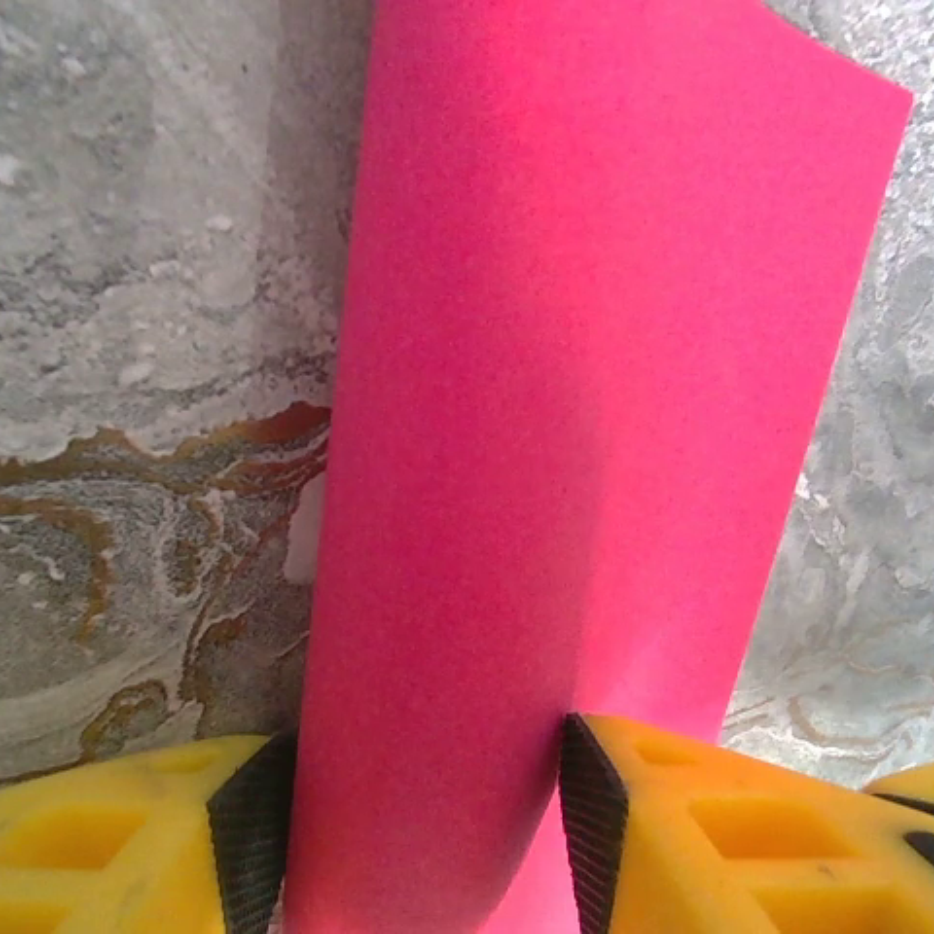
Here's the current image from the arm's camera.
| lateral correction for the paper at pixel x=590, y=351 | Right. |
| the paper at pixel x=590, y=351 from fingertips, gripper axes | Right by 19 mm; up by 47 mm; forward by 12 mm. |
